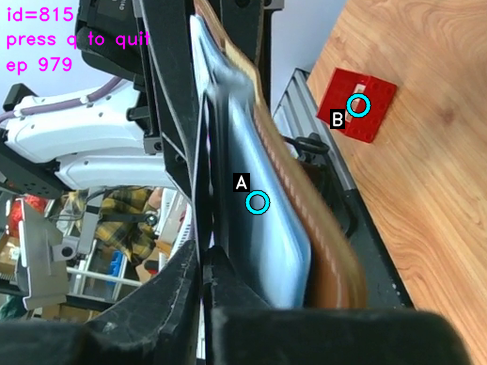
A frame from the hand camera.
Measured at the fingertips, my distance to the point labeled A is 4.3 cm.
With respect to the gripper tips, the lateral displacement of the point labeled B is 14.7 cm right.
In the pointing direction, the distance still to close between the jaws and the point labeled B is 25.4 cm.
